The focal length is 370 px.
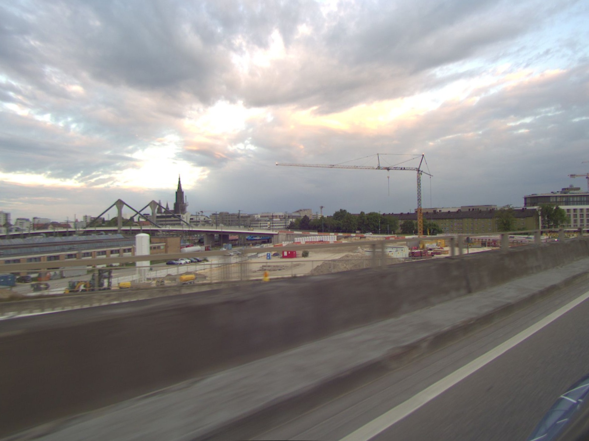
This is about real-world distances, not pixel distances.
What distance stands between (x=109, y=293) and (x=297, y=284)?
4665cm

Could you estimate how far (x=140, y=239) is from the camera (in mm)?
64268

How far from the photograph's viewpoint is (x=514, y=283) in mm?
7399

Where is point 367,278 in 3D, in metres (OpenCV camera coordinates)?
(4.85, 3.71, 24.73)

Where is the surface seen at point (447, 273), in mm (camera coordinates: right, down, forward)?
(2443, 816, 5979)

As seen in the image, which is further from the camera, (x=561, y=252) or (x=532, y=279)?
(x=561, y=252)

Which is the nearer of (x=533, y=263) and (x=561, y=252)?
(x=533, y=263)

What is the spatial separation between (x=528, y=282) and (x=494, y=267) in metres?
1.05

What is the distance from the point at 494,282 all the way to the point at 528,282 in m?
1.09

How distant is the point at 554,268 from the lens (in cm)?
961

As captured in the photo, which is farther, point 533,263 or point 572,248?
point 572,248

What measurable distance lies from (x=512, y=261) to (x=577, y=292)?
1.22m

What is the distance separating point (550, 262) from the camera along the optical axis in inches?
376

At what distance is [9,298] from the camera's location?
45.1 metres

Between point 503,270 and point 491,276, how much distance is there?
71 centimetres

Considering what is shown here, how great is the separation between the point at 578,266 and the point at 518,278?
338cm

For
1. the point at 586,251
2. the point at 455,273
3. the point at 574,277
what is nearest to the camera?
the point at 455,273

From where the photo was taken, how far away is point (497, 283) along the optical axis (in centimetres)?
715

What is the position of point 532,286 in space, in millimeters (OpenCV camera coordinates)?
(4522, 1199, 7192)

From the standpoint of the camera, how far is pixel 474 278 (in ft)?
21.5

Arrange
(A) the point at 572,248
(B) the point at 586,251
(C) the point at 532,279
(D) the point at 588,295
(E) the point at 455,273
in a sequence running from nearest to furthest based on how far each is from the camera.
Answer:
(E) the point at 455,273 < (D) the point at 588,295 < (C) the point at 532,279 < (A) the point at 572,248 < (B) the point at 586,251

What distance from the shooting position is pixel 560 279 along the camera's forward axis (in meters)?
8.00

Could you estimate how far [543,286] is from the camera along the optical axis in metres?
7.24
